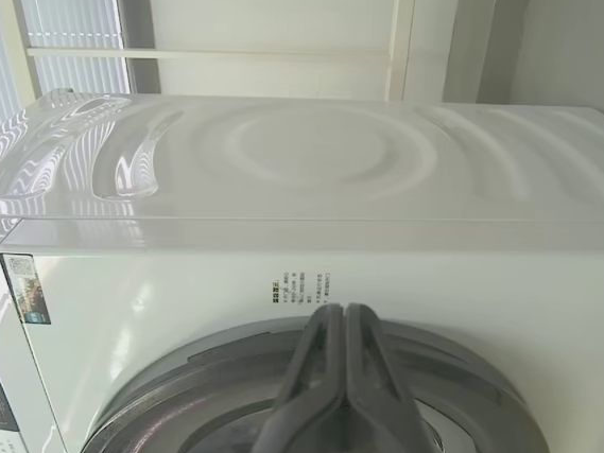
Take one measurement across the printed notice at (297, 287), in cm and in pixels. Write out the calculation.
True size ≈ 4.9 cm
Edge pixels: (271, 287), (331, 289)
Apparent size = √((331 − 271)² + (289 − 287)²) = 60 px
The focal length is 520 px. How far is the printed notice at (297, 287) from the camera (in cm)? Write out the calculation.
Depth = focal length × true size ÷ apparent size = 520 × 4.9 ÷ 60 = 42.5 cm
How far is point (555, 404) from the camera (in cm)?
49.8
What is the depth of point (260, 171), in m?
0.538
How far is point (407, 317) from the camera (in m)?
0.441
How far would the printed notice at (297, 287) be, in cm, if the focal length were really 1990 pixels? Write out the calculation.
Depth = focal length × true size ÷ apparent size = 1990 × 4.9 ÷ 60 = 162.5 cm
